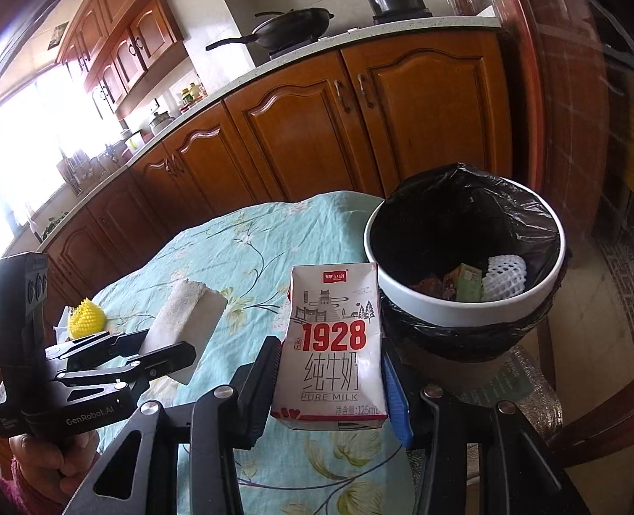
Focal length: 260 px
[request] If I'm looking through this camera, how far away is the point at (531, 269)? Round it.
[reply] About 20 cm.
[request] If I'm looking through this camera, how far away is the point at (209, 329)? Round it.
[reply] About 18 cm.
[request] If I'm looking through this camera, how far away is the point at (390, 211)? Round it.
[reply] About 28 cm.
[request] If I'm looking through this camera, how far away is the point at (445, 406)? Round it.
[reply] About 6 cm.
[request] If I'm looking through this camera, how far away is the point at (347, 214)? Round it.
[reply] About 35 cm.
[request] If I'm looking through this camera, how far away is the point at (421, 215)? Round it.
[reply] About 30 cm.
